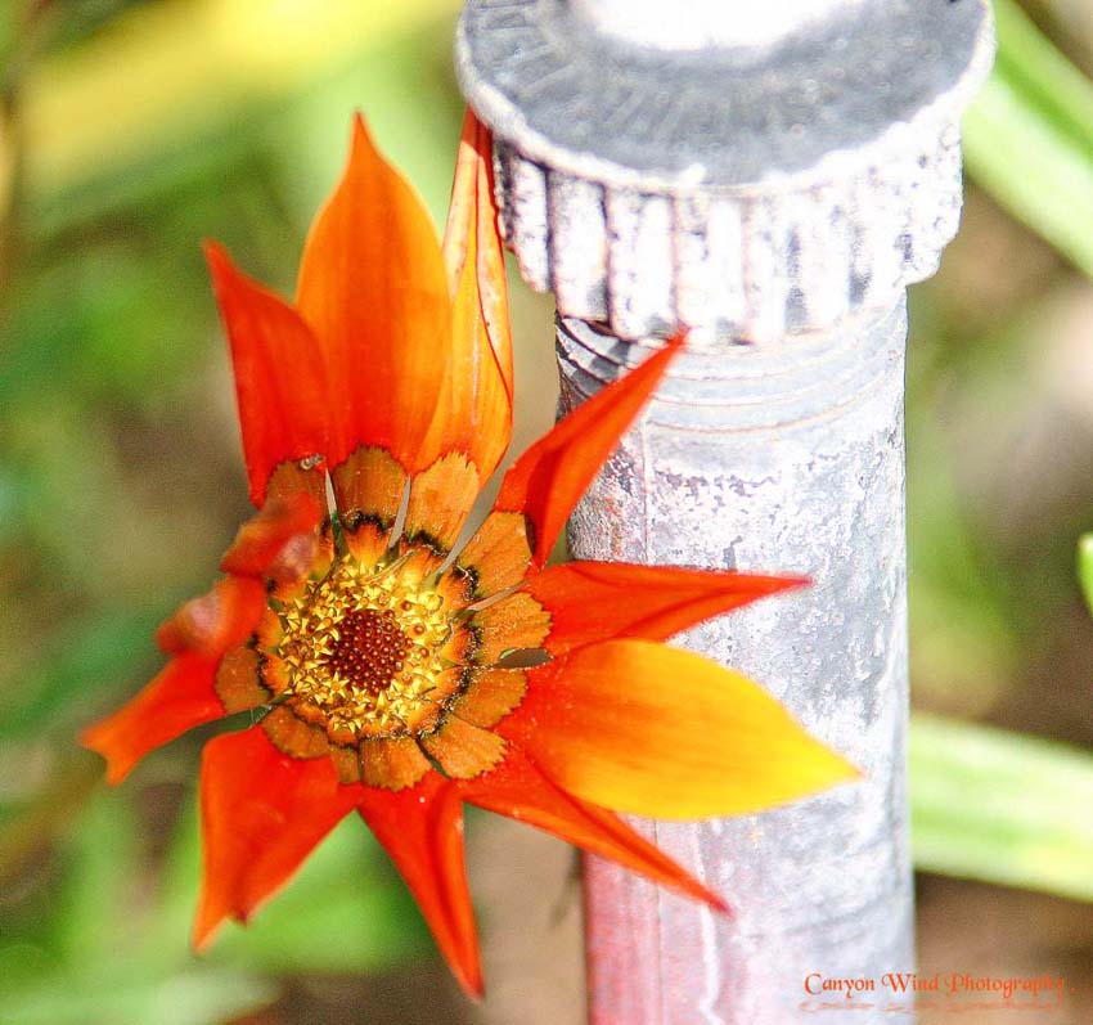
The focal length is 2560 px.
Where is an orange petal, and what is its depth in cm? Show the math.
Position in the image: (476, 314)
Edges: (468, 111), (481, 479)
Size in pixels = √((481 − 468)² + (479 − 111)²) = 368 px
Physical size ≈ 2.8 cm
Depth = focal length × physical size / size in pixels = 2560 × 2.8 / 368 = 19.5 cm
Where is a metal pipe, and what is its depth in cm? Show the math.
Position in the image: (810, 651)
Edges: (764, 1021), (774, 353)
Size in pixels = √((774 − 764)² + (1021 − 353)²) = 668 px
Physical size ≈ 5.1 cm
Depth = focal length × physical size / size in pixels = 2560 × 5.1 / 668 = 19.5 cm
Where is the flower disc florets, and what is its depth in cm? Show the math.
Position in the image: (368, 651)
Edges: (351, 742), (383, 566)
Size in pixels = √((383 − 351)² + (742 − 566)²) = 179 px
Physical size ≈ 1.5 cm
Depth = focal length × physical size / size in pixels = 2560 × 1.5 / 179 = 21.5 cm
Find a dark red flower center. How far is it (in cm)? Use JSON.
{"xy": [369, 650], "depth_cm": 21.8}
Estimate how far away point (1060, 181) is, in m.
0.28
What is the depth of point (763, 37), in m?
0.17
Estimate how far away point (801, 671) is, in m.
0.20
